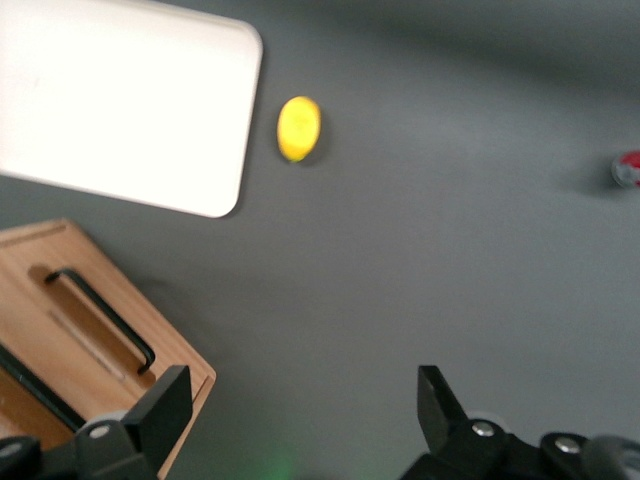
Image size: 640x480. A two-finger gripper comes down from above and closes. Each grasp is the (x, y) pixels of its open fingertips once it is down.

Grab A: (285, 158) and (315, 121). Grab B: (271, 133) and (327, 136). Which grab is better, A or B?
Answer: B

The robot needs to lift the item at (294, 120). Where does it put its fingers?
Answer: [[273, 130], [326, 130]]

